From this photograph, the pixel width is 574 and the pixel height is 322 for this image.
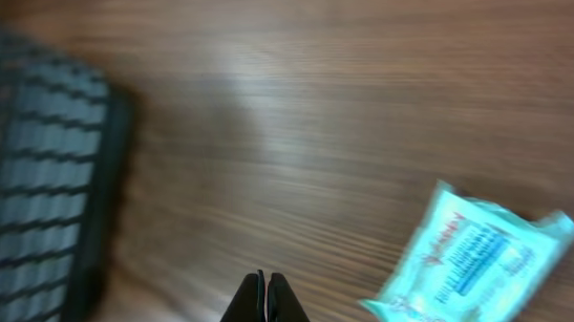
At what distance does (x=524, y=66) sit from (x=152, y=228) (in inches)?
14.63

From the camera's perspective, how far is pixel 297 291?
0.30 meters

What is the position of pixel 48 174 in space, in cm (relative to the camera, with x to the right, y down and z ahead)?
(-24.1, 1.4, 32.7)

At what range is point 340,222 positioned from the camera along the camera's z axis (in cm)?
29.0

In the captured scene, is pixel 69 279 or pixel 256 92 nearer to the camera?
pixel 256 92

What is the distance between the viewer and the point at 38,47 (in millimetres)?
305

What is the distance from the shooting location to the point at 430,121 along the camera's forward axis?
27.0cm

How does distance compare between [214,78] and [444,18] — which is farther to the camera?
[214,78]

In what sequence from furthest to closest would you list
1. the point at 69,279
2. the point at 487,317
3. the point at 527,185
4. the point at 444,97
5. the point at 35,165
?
the point at 69,279 → the point at 35,165 → the point at 444,97 → the point at 527,185 → the point at 487,317

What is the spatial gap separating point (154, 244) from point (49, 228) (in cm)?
10.8

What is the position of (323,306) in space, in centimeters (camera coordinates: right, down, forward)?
(3.1, 12.3, 28.7)

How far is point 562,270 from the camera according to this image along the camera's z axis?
22.7cm

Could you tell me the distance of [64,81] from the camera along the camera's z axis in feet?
1.06

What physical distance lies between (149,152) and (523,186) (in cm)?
35.7

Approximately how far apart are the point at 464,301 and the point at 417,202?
75 mm

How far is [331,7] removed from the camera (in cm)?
31.5

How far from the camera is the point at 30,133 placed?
303 mm

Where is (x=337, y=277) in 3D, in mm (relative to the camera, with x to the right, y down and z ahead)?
(42, 97, 285)

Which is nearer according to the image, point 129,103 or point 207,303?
point 207,303

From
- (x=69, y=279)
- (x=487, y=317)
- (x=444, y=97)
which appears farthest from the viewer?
(x=69, y=279)

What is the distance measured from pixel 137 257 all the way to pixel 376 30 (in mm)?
344

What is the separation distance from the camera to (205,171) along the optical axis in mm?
354

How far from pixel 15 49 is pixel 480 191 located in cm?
39.7
